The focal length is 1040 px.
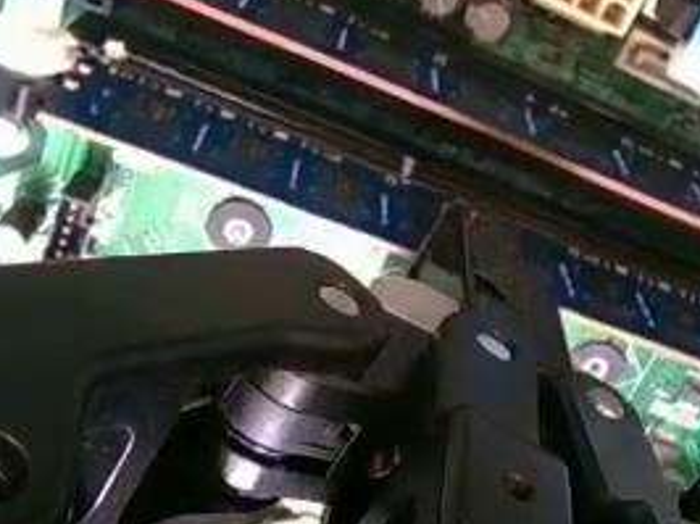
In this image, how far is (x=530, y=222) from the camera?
0.182m

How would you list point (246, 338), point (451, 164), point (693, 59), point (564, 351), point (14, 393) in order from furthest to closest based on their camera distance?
1. point (451, 164)
2. point (693, 59)
3. point (564, 351)
4. point (246, 338)
5. point (14, 393)

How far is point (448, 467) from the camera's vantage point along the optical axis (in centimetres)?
9.0

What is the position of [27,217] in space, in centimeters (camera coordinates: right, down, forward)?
(-5.8, -0.8, 19.6)

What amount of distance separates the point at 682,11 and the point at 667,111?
0.026 m

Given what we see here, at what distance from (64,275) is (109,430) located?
14mm

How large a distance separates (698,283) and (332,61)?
84 mm

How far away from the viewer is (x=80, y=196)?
7.62 inches

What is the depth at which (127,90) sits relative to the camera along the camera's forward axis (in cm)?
16.6

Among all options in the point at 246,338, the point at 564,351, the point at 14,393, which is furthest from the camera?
the point at 564,351

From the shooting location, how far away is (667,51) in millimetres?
165

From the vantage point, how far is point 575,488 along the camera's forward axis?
0.347 feet

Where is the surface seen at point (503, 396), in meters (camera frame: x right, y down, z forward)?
(0.016, 0.014, 0.108)

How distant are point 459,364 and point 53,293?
0.043m

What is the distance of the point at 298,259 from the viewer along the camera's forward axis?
4.59 inches

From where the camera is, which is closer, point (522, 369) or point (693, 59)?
point (522, 369)

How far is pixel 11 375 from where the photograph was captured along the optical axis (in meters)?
0.079

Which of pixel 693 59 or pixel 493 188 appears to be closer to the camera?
pixel 693 59

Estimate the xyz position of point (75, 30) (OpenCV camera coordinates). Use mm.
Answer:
(-44, -37, 173)

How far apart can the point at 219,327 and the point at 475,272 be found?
1.95 inches

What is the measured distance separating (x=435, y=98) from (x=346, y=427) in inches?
2.41

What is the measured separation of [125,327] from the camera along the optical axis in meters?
0.091

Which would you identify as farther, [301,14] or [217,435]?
[301,14]
